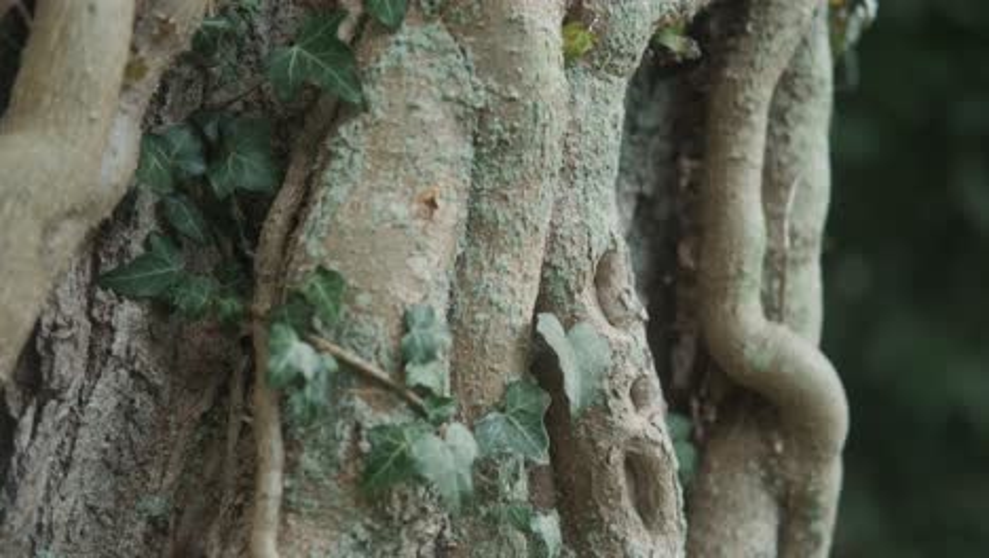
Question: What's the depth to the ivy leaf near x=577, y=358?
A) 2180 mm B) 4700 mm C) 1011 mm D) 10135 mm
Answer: C

